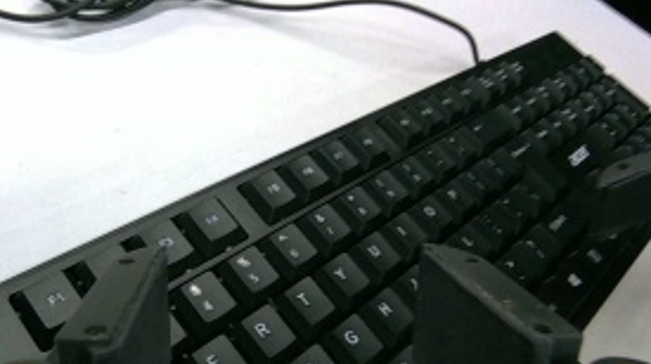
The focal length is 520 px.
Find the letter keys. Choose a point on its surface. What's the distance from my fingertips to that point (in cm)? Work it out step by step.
Where the fingertips would meet: pixel (296, 282), depth ≈ 11.4 cm
Letter keys: pixel (306, 296), depth ≈ 16.7 cm
Ahead = object depth - fingertip depth = 16.7 - 11.4 = 5.3 cm
Right of the fingertips ≈ 0.8 cm
Down from the fingertips ≈ 0.8 cm
Total distance = √(ahead² + right² + down²) = √(5.3² + 0.8² + 0.8²) = 5.4 cm
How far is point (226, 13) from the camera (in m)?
0.283
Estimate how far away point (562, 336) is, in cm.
6.8
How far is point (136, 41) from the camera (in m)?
0.248
